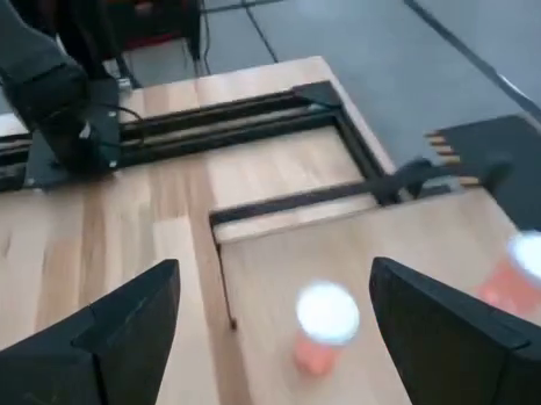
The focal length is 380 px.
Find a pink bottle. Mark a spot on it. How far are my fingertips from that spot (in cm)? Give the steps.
Where the fingertips would meet: at (277, 274), depth ≈ 10.9 cm
Pink bottle: at (327, 313), depth ≈ 16.2 cm
Ahead = object depth − fingertip depth = 16.2 − 10.9 = 5.3 cm
Right of the fingertips ≈ 2.7 cm
Down from the fingertips ≈ 2.6 cm
Total distance = √(ahead² + right² + down²) = √(5.3² + 2.7² + 2.6²) = 6.5 cm
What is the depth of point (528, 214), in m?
1.460
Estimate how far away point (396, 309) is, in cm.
9.1
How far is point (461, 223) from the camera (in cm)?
25.5
